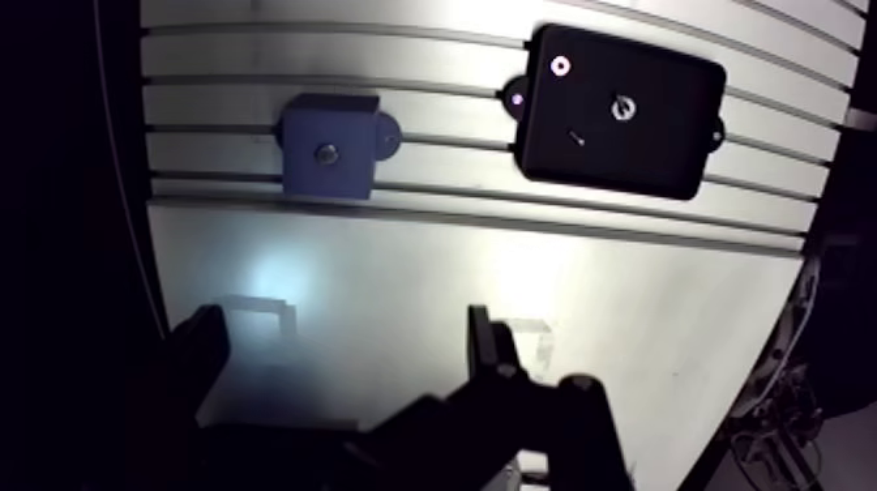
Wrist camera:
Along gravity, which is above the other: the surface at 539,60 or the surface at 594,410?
The surface at 594,410.
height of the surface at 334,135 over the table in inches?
~2.6 inches.
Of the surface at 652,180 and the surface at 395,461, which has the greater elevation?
The surface at 395,461.
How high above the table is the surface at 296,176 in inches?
~2.6 inches.
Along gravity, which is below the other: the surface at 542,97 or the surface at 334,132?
The surface at 542,97.
